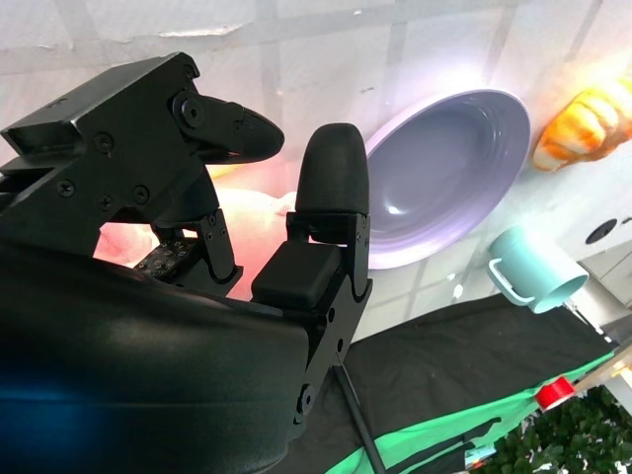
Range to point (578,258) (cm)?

71.1 centimeters.

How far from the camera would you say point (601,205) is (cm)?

58.0 centimeters.

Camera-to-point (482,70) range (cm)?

29.4 centimeters.

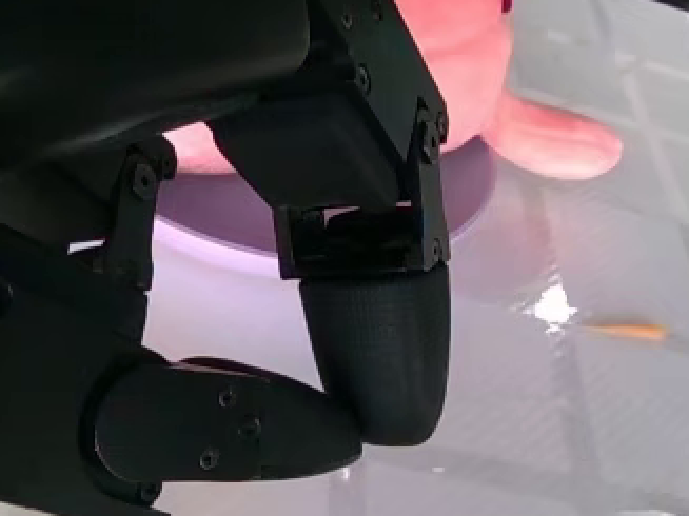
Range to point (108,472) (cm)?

10.1 centimeters.

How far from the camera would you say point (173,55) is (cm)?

7.8 centimeters.

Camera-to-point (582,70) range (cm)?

53.4 centimeters.

